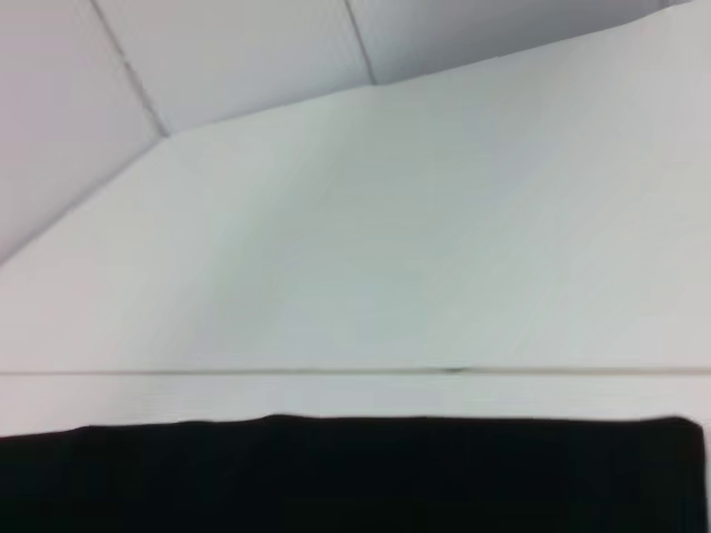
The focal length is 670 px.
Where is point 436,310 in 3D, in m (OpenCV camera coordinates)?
(0.052, 0.030, 0.473)

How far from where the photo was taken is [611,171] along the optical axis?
0.547 metres

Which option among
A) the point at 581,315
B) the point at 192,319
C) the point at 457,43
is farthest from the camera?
the point at 457,43

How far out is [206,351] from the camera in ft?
1.772

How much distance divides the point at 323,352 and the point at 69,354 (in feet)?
0.930

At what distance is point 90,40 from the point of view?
3.445ft

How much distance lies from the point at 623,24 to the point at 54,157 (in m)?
0.806

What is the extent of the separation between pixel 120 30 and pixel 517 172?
0.760 meters

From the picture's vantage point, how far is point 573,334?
1.319 ft

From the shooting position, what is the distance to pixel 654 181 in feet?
1.677

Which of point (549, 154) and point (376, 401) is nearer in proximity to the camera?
point (376, 401)

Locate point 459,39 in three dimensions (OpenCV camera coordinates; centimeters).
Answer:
(13.3, -31.2, 92.4)

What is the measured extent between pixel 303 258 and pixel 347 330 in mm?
143

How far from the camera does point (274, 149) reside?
36.30 inches

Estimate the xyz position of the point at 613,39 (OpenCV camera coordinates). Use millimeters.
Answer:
(298, -270, 804)

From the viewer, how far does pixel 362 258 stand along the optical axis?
57.6 centimetres

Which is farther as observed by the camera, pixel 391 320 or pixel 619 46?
pixel 619 46

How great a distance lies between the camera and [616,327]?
0.395 metres

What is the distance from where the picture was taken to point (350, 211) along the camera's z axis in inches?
26.13

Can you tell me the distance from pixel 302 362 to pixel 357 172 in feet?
1.048

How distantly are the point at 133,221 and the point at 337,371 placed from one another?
1.726 feet

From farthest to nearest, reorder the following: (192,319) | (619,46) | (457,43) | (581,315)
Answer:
(457,43)
(619,46)
(192,319)
(581,315)
